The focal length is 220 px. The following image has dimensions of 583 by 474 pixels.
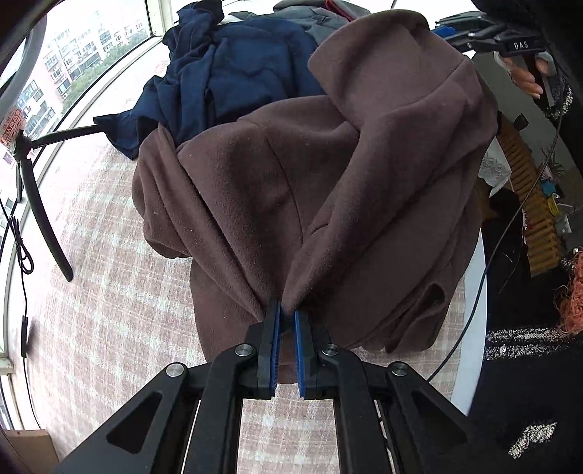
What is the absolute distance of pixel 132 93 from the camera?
280 mm

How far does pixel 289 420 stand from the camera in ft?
0.605

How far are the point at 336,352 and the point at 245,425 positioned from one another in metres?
0.192

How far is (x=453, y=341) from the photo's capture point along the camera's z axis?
22.9 cm

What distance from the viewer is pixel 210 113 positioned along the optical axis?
6.78 inches

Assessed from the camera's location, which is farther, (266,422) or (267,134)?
(266,422)

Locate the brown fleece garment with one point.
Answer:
[255, 189]

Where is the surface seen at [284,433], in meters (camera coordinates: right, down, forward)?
(-0.004, 0.202, 0.179)

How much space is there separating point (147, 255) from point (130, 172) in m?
0.128

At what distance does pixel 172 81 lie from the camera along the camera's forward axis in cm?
17.4

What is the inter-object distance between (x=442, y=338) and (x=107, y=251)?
444 millimetres

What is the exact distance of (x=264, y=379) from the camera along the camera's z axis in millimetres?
65

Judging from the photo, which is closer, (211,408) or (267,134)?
(211,408)

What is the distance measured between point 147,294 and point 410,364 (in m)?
0.315

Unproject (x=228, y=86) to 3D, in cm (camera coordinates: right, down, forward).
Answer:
(-5.6, -15.2, 16.8)

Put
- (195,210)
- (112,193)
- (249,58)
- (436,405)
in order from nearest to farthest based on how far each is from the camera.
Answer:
(436,405) → (195,210) → (249,58) → (112,193)

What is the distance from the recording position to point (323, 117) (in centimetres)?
13.6

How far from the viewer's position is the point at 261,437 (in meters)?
0.175
